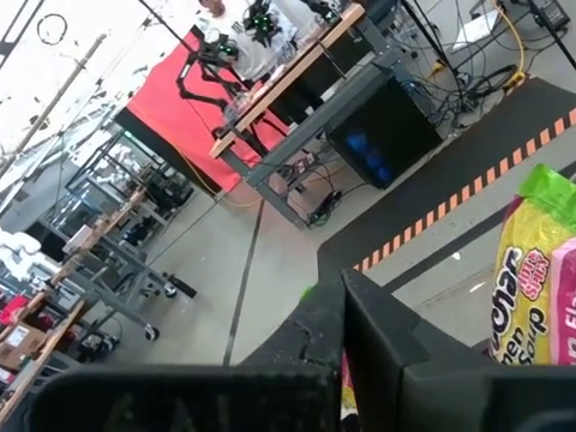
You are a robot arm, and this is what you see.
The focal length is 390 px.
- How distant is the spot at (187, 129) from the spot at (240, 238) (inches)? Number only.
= 74.2
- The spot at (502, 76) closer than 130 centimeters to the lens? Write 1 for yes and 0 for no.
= 0
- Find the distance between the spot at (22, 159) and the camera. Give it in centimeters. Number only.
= 468.3
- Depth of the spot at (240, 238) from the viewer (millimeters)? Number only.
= 3487
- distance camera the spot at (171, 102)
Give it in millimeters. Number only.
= 4547
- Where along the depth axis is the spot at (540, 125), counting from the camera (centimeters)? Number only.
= 166.9
